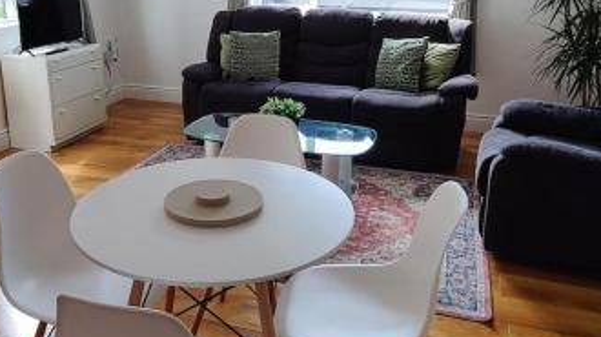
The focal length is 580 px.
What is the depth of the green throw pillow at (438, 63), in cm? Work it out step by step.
Edge pixels: (433, 42), (433, 90)
True size ~ 33.5 cm
Size in pixels = 90 - 42 = 48 px
Distance = focal length * true size / size in pixels = 580 * 33.5 / 48 = 404.8 cm
